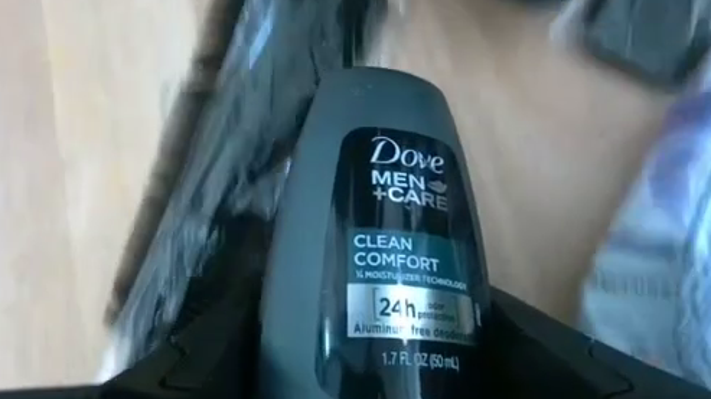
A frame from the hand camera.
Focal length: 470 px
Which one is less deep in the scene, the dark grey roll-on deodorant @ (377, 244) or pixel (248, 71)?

the dark grey roll-on deodorant @ (377, 244)

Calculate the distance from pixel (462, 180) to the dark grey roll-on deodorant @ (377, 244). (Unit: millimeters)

24 mm

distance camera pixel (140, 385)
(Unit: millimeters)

59 mm

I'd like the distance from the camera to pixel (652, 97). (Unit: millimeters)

108 mm

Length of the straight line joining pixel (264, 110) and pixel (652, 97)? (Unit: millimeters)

87 mm

